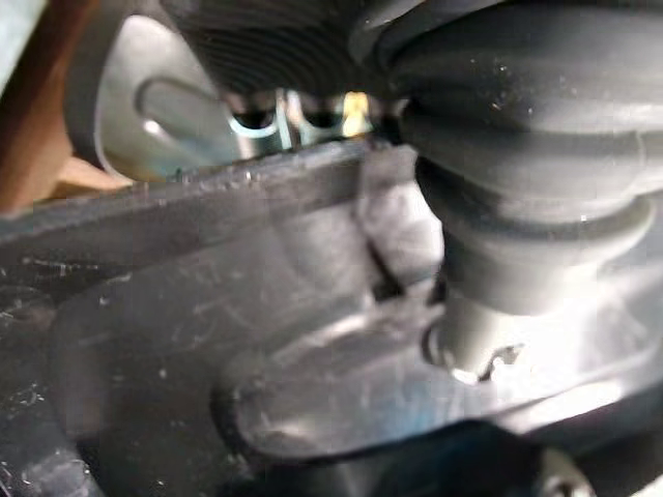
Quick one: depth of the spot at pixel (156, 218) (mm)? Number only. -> 77
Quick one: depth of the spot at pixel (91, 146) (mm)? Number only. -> 223
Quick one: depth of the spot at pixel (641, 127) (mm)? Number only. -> 54
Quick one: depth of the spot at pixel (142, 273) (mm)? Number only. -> 89
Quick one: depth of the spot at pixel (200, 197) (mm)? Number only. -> 79
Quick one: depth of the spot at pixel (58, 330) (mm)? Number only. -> 101
